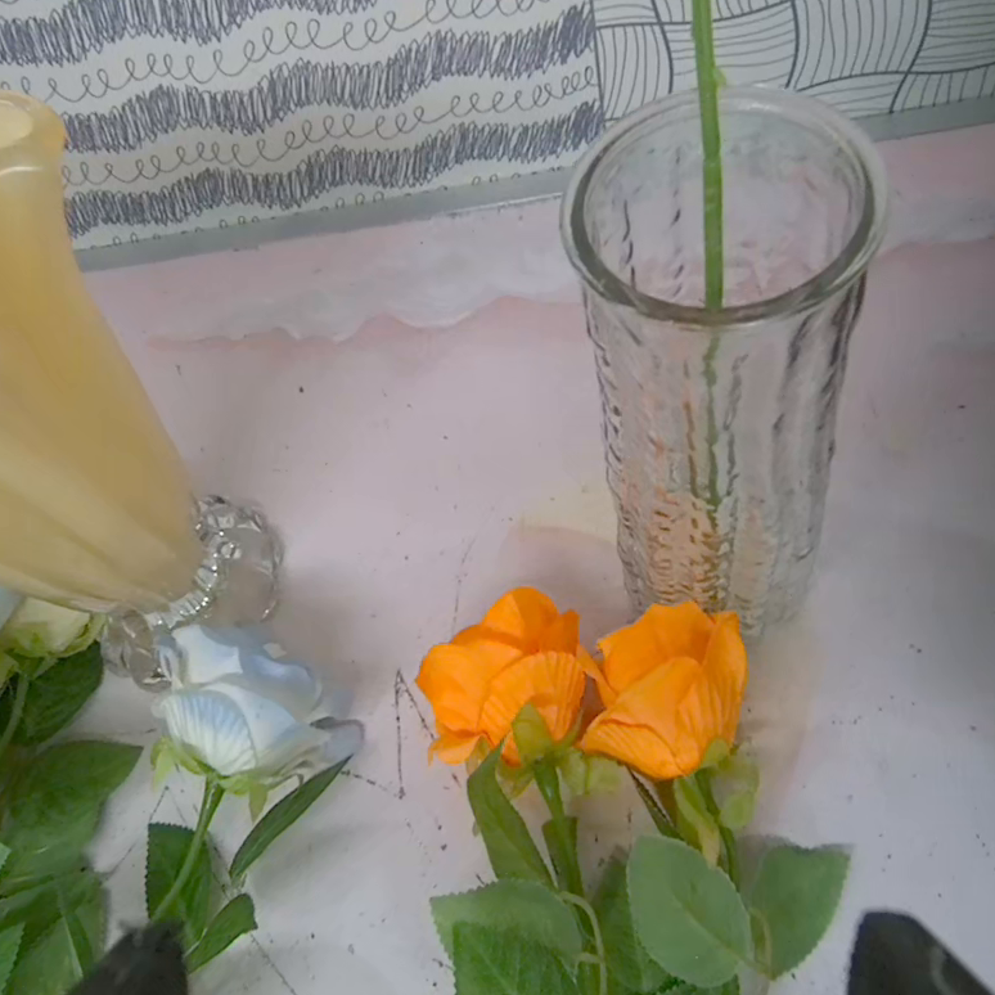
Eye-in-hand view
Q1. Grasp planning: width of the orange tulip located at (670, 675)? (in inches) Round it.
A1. Probably around 2in.

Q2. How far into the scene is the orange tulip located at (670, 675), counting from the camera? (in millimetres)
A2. That's 301mm.

